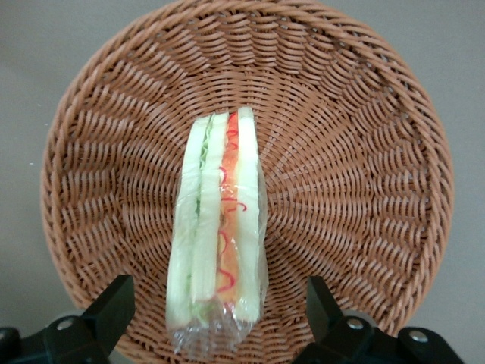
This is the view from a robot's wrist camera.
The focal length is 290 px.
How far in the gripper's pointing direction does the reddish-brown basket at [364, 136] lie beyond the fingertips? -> Still 3.5 in.
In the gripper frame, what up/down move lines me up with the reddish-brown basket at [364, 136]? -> Move 3.1 in up.
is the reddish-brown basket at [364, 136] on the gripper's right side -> Yep.
